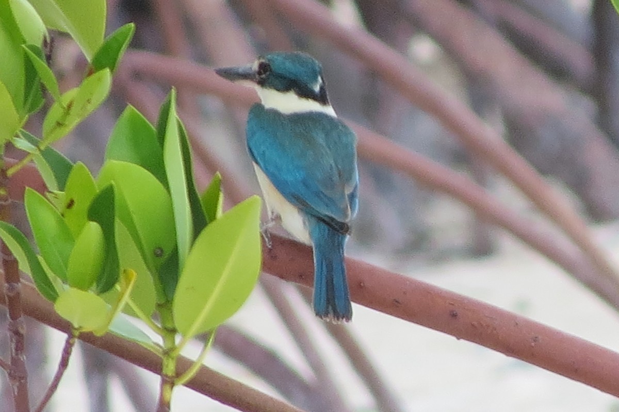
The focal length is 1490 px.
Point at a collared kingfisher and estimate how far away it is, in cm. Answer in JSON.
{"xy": [303, 165], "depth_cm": 131.4}
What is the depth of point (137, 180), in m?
0.890
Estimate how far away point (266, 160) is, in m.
1.344
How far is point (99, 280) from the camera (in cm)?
88.0
